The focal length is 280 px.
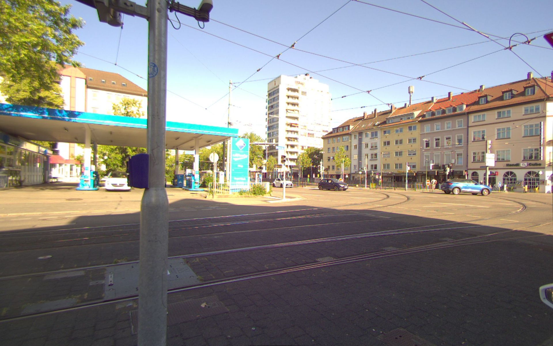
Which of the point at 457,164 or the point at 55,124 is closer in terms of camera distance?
the point at 55,124

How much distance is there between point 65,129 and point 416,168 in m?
63.0

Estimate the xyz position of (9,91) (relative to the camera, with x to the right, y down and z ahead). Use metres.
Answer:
(-38.93, -11.60, 41.09)

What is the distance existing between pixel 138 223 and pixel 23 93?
159 feet

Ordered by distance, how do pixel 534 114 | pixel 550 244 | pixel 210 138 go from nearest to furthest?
pixel 550 244 → pixel 210 138 → pixel 534 114

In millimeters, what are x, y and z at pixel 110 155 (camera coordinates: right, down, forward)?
(-28950, -3250, 48938)

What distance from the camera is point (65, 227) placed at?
7063mm

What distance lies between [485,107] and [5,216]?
2554 inches

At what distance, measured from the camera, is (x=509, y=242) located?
618cm

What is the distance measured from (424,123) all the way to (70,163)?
228ft

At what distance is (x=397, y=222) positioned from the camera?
852 centimetres

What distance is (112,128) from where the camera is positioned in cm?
2228

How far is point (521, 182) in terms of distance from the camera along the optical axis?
4777 centimetres

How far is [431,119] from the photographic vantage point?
6104 centimetres

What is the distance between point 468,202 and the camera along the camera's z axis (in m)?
15.8

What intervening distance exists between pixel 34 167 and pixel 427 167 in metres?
66.4

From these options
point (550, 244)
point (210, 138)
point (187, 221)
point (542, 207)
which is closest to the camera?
point (550, 244)

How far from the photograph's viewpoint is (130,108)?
5029cm

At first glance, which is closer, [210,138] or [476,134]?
[210,138]

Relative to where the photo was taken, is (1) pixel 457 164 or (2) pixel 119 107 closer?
(2) pixel 119 107

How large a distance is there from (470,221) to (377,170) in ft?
220

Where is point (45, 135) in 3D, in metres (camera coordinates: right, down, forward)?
(-22.55, -3.69, 27.37)

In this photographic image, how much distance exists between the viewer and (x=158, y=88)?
1.69 m
